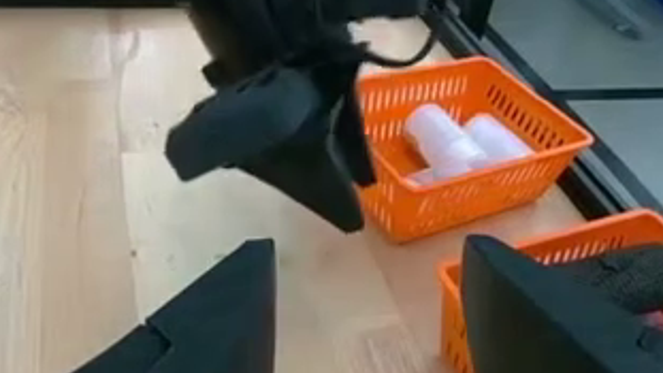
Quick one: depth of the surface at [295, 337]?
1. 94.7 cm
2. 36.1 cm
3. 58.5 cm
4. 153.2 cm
2

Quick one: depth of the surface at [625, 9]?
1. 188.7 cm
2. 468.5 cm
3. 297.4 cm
3

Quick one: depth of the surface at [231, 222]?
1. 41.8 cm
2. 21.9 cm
1

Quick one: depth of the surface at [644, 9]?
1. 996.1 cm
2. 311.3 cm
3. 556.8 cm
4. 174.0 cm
2

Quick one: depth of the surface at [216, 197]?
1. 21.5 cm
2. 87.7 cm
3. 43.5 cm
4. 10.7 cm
3

